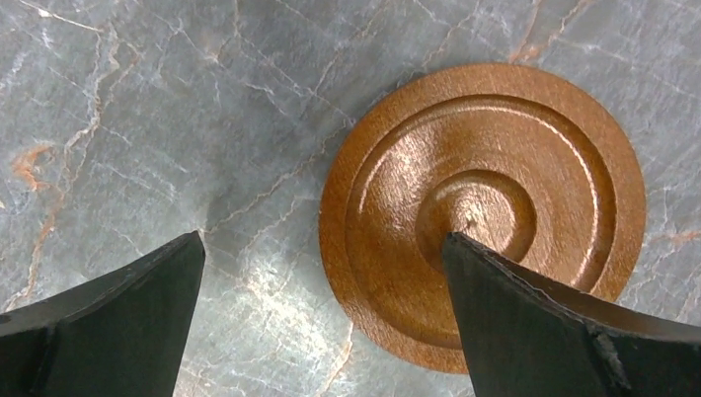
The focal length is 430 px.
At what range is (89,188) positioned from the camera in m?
0.153

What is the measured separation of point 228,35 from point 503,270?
0.371 feet

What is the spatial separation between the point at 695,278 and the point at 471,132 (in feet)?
0.340

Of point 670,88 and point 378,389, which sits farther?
point 378,389

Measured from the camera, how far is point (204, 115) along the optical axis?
14.8cm

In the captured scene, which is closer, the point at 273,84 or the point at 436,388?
the point at 273,84

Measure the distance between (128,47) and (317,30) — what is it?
0.215 feet

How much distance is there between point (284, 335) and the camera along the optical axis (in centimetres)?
16.8

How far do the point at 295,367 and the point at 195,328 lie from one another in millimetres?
43

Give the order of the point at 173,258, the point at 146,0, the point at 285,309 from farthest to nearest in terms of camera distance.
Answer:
1. the point at 285,309
2. the point at 146,0
3. the point at 173,258

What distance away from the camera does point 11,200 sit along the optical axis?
0.153 meters

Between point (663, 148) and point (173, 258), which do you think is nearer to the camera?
point (173, 258)

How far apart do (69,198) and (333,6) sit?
119 mm

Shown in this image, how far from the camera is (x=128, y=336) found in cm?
9.2

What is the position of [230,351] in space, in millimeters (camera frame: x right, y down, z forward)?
(-48, 61, 169)

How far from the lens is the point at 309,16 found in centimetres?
14.1

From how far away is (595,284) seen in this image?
0.506ft

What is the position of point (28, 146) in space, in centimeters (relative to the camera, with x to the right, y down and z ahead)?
(-11.9, -1.9, 14.9)

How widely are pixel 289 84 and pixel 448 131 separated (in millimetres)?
57

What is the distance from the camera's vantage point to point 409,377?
0.173 metres

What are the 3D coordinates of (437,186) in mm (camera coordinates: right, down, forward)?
(30, -4, 151)

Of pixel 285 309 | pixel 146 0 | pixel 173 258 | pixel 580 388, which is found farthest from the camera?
pixel 285 309

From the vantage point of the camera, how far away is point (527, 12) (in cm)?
14.3
